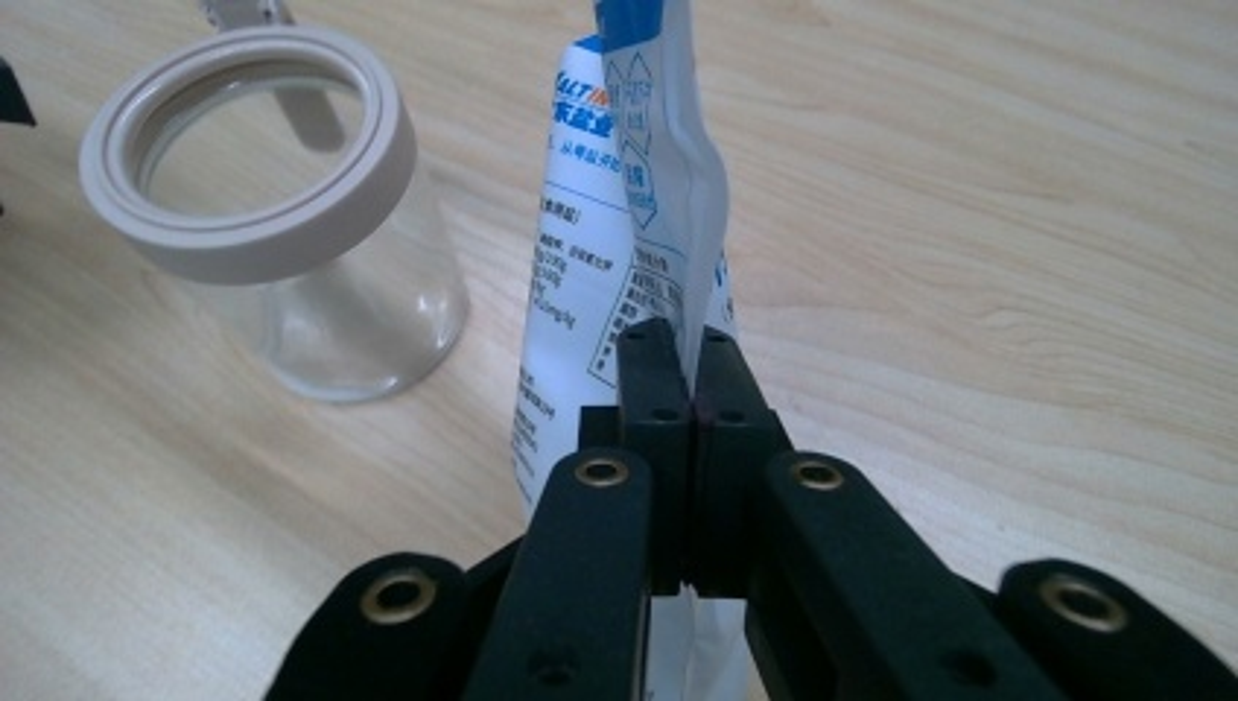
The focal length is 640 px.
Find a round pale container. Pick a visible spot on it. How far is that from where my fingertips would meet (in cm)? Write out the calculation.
Where the fingertips would meet: at (668, 387), depth: about 11.2 cm
Round pale container: at (255, 179), depth: about 26.9 cm
Forward = object depth - fingertip depth = 26.9 - 11.2 = 15.7 cm
Right of the fingertips: about -16.3 cm
Down from the fingertips: about -7.9 cm
Distance = sqrt(forward^2 + right^2 + down^2) = sqrt(15.7^2 + (-16.3)^2 + (-7.9)^2) = 24.0 cm
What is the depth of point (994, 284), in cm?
25.0
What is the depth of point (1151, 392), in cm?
22.8
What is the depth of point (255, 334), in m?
0.181
